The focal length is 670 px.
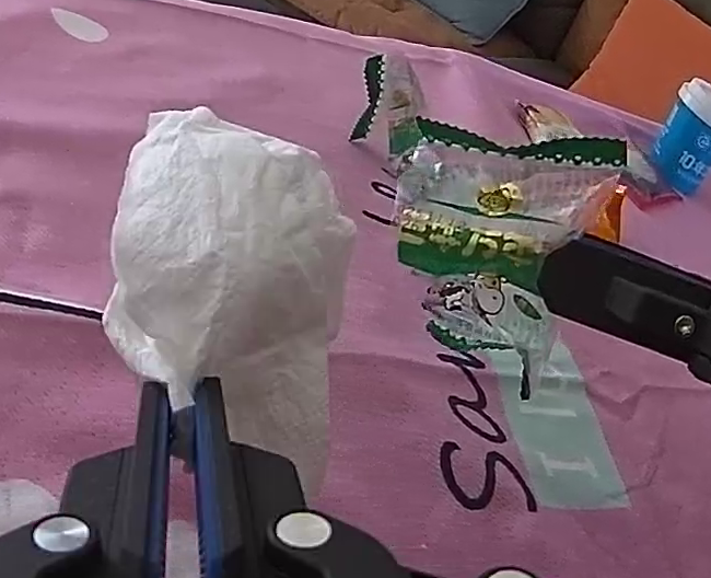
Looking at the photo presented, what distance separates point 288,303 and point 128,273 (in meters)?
0.031

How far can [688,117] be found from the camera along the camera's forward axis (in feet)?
1.475

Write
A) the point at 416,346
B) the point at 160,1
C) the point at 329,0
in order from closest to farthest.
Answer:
the point at 416,346 < the point at 160,1 < the point at 329,0

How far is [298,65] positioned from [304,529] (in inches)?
12.96

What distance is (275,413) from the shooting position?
132 millimetres

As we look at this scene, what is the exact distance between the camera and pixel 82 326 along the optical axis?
19.1 centimetres

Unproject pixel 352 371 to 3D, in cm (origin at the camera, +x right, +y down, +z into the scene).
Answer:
(0.0, 2.7, 22.5)

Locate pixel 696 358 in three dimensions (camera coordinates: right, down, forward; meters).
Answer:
(0.081, 0.017, 0.142)

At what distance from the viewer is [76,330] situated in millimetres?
189

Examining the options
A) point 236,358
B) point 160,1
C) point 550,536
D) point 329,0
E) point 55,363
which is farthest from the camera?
point 329,0

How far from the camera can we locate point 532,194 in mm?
173

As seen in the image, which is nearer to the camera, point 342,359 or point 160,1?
point 342,359

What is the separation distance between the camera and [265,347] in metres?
0.129

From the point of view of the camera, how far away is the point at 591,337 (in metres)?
0.297

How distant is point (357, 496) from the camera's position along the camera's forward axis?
0.632 feet

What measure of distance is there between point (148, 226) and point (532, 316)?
10.3cm

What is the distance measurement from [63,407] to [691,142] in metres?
0.461

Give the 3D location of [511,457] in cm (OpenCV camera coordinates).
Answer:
(5.7, 5.8, 22.8)

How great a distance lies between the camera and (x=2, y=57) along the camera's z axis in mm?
270

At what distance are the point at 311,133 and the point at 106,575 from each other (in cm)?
27.3

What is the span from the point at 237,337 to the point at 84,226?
0.125 metres

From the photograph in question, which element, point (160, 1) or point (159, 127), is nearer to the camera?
point (159, 127)

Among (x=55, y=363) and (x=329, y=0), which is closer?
(x=55, y=363)
